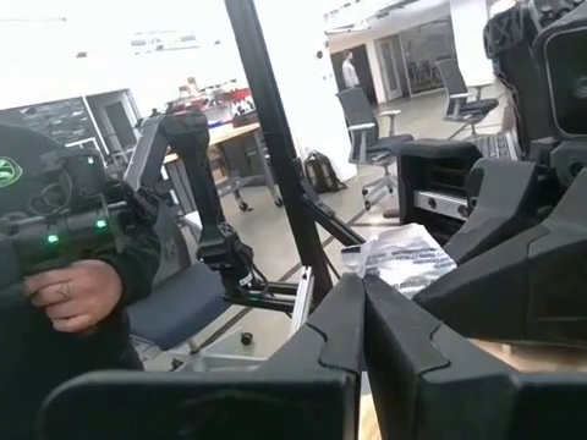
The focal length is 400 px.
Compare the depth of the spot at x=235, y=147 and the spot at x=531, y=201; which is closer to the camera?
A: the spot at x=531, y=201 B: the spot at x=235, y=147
A
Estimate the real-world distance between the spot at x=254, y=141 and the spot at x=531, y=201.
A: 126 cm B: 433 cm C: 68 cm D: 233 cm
B
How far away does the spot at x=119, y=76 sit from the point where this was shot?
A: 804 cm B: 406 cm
B
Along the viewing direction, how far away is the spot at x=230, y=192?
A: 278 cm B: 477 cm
B
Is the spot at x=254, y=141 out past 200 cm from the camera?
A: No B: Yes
B
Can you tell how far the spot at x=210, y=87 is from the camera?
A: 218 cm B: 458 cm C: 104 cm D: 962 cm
B
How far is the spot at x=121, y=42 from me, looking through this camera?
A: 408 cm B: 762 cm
A
